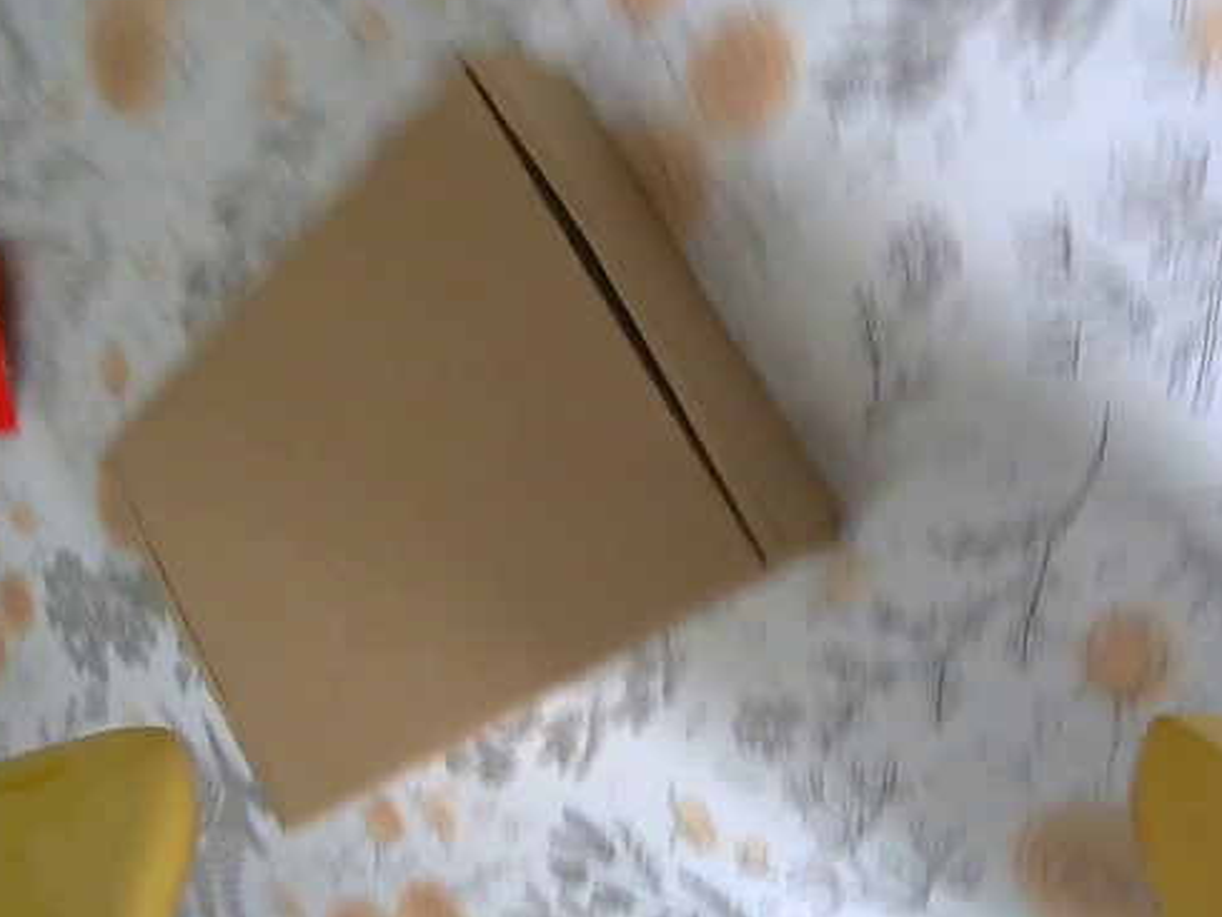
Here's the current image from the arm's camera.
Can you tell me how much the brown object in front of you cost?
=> No, I can't tell its price from what I see.
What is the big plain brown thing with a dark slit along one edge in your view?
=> It's a cardboard box.
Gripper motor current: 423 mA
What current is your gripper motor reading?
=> My gripper motor current reads 423 mA.
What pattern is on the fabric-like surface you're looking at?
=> It has a pale background with grey plant-like shapes and orange round blotches.
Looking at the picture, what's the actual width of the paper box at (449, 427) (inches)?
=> 5 inches
